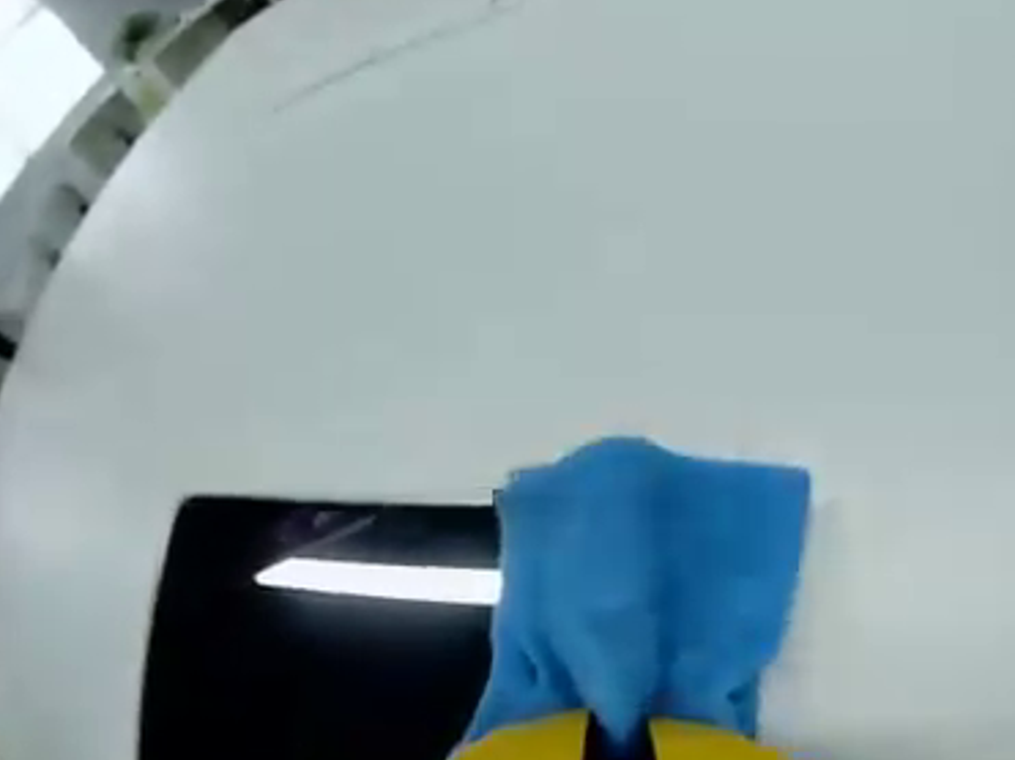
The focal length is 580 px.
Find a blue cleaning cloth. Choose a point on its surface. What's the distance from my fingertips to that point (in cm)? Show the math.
Where the fingertips would meet: at (637, 693), depth ~ 12.8 cm
Blue cleaning cloth: at (652, 561), depth ~ 11.2 cm
Ahead = object depth - fingertip depth = 11.2 - 12.8 = -1.6 cm
Right of the fingertips ~ 0.1 cm
Down from the fingertips ~ -3.5 cm
Distance = sqrt(ahead**2 + right**2 + down**2) = sqrt((-1.6)**2 + 0.1**2 + (-3.5)**2) = 3.8 cm
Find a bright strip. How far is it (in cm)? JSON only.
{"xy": [299, 575], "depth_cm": 17.3}
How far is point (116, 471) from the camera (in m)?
0.247
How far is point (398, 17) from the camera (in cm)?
38.2
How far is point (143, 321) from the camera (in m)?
0.302
